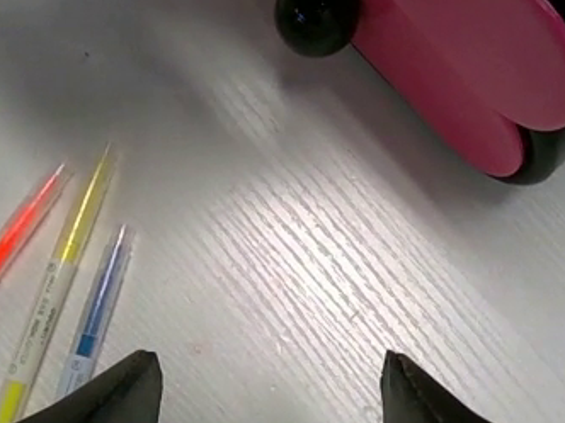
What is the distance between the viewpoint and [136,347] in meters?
0.253

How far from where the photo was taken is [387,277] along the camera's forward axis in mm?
260

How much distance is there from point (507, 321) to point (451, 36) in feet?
0.382

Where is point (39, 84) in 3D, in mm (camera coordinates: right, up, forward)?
(-98, 51, 280)

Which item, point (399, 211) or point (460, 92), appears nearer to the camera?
point (460, 92)

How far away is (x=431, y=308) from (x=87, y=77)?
167 millimetres

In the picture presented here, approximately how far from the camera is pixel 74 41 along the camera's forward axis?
28.5 cm

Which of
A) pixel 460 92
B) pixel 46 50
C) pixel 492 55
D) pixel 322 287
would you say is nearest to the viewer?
pixel 492 55

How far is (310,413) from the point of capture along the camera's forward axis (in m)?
0.247

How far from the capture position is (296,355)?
0.827ft

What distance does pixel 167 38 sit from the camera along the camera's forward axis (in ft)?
0.936

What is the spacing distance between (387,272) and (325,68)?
0.289 feet

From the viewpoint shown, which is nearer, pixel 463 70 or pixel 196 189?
pixel 463 70

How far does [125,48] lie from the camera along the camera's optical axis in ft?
0.932

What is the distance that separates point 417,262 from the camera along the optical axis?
0.858 feet

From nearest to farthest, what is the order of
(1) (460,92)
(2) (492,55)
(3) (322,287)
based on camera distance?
(2) (492,55)
(1) (460,92)
(3) (322,287)

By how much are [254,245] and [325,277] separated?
0.031 meters

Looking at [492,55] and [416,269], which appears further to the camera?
[416,269]

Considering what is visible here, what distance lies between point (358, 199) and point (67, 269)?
0.117 m

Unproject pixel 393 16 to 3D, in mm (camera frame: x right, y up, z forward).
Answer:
(37, 64, 228)

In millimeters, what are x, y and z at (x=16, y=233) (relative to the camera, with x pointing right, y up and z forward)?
(-103, -9, 261)

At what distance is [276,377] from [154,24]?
15.3 cm

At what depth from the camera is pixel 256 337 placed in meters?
0.254
